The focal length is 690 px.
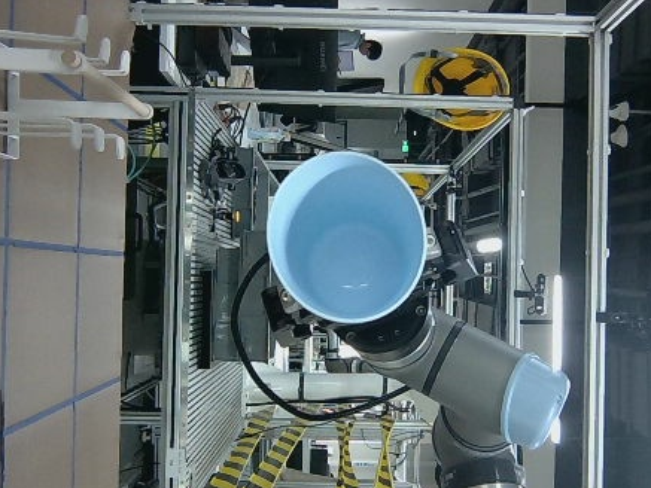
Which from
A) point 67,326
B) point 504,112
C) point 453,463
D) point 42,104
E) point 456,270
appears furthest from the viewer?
point 504,112

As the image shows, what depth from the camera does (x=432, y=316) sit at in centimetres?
50.0

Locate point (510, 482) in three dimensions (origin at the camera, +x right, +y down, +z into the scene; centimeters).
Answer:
(16.6, 21.5, 60.7)

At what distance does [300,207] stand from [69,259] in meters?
0.730

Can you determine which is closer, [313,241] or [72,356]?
[313,241]

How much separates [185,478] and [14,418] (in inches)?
41.17

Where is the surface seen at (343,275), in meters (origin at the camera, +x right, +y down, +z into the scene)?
(0.011, 0.020, 0.438)

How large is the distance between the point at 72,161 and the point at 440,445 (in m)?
0.742

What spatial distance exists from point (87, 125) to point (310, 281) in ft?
1.723

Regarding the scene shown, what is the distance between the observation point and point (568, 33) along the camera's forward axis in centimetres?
128.6

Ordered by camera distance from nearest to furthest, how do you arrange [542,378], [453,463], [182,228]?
[542,378] → [453,463] → [182,228]

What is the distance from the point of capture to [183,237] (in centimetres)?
183.6

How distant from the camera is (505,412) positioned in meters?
0.526

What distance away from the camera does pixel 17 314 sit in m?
0.905

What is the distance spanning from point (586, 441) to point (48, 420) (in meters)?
0.969

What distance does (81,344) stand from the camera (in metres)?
1.124

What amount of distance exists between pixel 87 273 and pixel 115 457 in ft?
1.278

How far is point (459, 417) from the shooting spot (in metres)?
0.562

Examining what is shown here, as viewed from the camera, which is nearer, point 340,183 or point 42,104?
point 340,183

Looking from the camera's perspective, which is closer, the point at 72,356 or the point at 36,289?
the point at 36,289

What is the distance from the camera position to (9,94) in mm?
878

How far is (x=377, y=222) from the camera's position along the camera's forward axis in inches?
17.43

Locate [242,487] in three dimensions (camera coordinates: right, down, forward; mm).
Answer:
(-258, 754, 2120)
